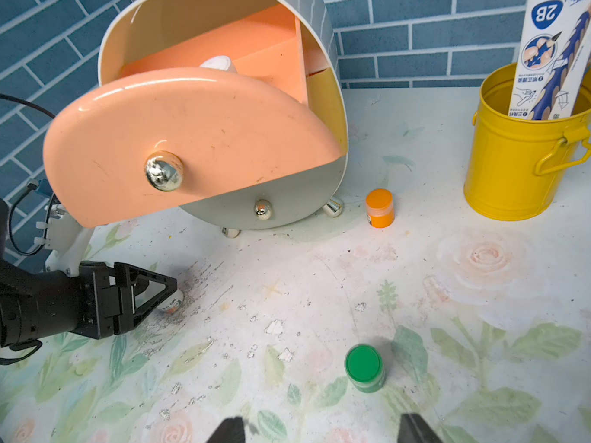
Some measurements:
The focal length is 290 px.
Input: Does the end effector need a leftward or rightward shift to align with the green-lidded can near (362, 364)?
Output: Right
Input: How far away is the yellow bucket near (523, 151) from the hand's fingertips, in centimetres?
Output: Approx. 29.2cm
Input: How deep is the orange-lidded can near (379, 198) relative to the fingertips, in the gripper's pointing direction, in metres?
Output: Approx. 0.287m
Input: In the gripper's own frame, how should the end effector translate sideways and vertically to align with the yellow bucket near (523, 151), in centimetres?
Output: Right: 18.8cm; up: 5.3cm
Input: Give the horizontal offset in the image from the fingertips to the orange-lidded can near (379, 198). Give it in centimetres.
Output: Right: 7.8cm
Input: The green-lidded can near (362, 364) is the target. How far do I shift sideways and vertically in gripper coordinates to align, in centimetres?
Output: Right: 4.2cm; down: 10.2cm
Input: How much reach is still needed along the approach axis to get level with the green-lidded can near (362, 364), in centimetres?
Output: Approx. 13.0cm
